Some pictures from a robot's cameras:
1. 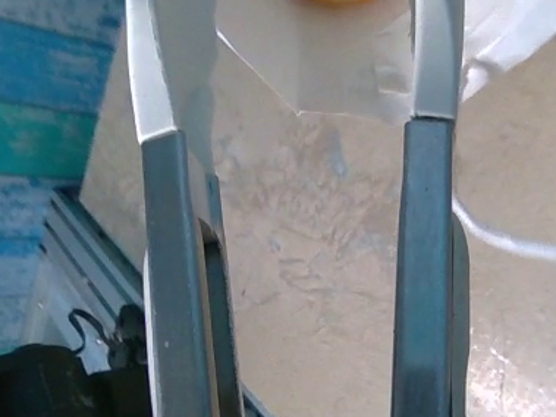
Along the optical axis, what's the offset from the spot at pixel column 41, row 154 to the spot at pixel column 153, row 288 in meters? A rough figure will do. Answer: -0.57 meters
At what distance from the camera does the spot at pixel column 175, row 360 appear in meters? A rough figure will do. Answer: 0.08 meters
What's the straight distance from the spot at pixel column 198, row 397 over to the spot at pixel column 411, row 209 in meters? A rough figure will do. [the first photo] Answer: 0.04 meters
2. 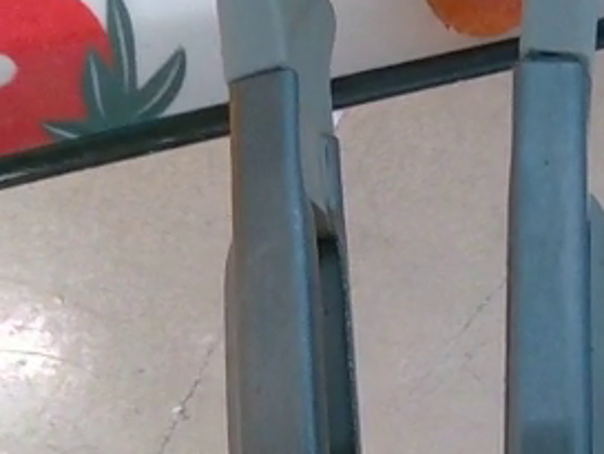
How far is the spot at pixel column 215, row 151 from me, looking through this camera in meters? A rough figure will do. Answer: 0.20 meters
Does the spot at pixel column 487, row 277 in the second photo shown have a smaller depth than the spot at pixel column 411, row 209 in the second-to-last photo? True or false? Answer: false
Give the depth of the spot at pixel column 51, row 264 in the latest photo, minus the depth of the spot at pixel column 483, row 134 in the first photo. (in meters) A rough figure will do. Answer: -0.09 meters
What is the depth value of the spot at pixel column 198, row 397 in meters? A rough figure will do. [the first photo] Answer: 0.08 meters
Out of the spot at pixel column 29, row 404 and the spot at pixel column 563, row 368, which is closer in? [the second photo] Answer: the spot at pixel column 563, row 368
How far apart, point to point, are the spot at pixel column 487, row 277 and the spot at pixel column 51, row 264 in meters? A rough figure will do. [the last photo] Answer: 0.11 meters
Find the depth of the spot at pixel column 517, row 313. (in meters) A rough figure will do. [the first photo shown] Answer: 0.27 meters
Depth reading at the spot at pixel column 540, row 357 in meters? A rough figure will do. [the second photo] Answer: 0.08 meters
